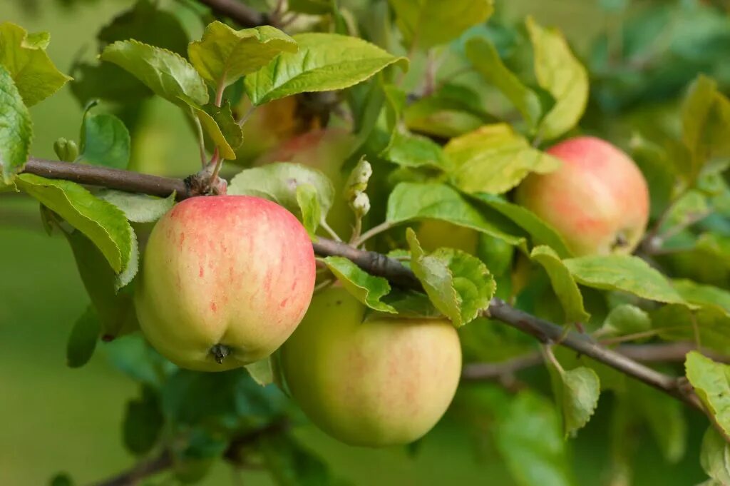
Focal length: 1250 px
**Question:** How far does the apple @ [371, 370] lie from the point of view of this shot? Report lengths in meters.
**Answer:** The depth is 0.507 m.

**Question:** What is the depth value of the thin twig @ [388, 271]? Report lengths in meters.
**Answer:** Close to 0.501 m.

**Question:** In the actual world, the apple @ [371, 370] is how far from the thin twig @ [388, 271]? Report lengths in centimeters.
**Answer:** 4.1 cm or so.

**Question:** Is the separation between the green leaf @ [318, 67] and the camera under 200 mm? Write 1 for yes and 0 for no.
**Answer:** 0

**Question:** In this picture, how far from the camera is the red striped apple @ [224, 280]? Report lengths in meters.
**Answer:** Roughly 0.444 m from the viewpoint.

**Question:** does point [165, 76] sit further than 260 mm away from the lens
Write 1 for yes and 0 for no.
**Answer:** 1

